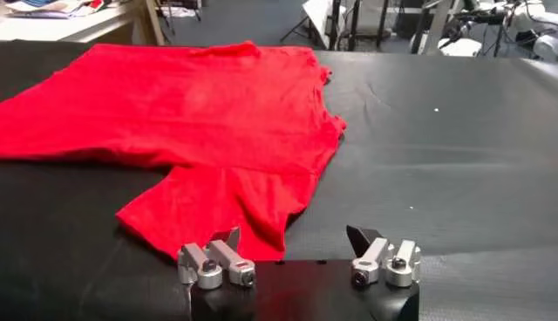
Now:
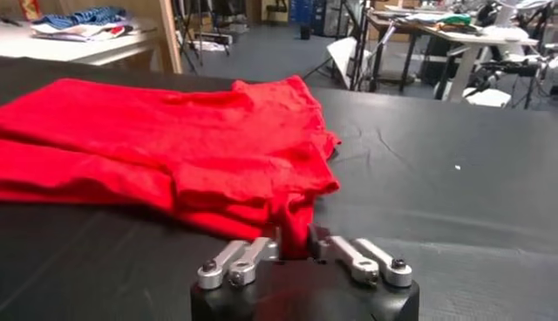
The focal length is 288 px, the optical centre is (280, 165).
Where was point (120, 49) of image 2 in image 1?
[103, 23]
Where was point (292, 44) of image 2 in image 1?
[265, 4]
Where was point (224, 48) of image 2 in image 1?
[194, 13]
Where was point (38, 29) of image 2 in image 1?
[14, 7]
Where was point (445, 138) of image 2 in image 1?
[425, 87]
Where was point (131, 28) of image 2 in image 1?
[109, 0]
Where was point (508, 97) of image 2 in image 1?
[479, 45]
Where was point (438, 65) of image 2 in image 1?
[413, 17]
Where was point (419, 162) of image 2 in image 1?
[406, 108]
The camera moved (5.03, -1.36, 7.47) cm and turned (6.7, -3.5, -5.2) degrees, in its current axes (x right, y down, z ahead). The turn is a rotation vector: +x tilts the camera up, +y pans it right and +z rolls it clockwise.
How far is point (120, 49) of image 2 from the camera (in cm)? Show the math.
In image 1: (103, 23)
Lens distortion: small
Without the rotation = (103, 23) rotated by (-6.7, 3.5, 5.2) degrees = (145, 53)
Shift in x = 145 - 120 = 25 px
Pixels from centre = 145 - 280 = -135 px
Depth = (focal length * move right - pixels from centre * move ahead) / shift = (288 * 5.03 - (-135) * 7.47) / 25 = (1448.64 - (-1008.45)) / 25 = 2457.09 / 25 = 98.3 cm
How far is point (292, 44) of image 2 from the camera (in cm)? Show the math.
In image 1: (265, 4)
Lens distortion: small
Without the rotation = (265, 4) rotated by (-6.7, 3.5, 5.2) degrees = (295, 46)
Shift in x = 295 - 292 = 3 px, too small to triangulate
Estimated depth ~ 492.0 cm
